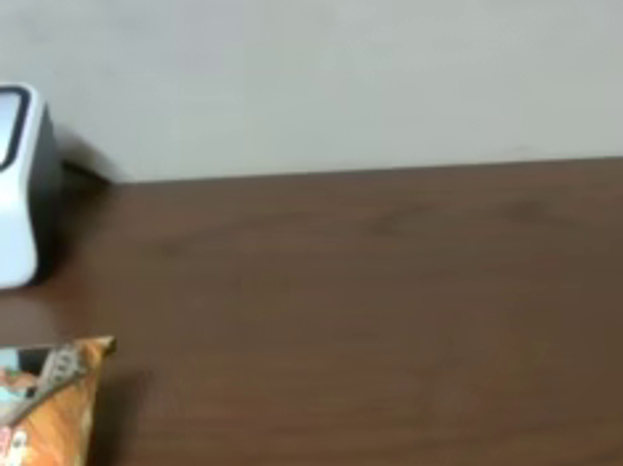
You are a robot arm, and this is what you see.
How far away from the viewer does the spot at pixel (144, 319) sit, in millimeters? 454
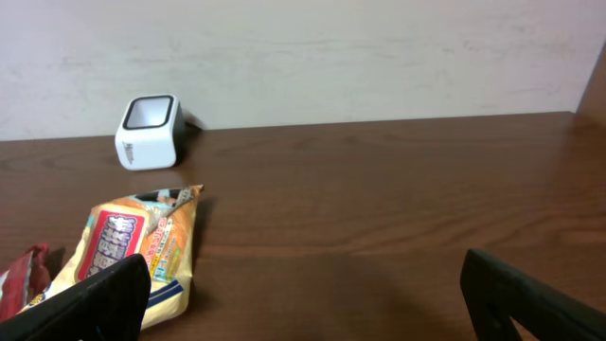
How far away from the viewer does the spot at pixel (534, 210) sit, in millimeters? 345
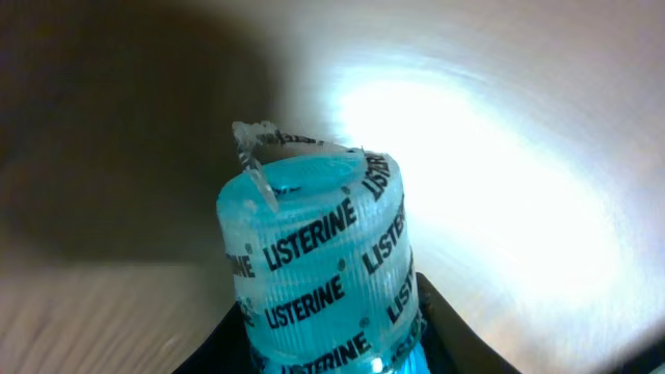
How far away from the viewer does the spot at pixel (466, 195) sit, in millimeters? 122
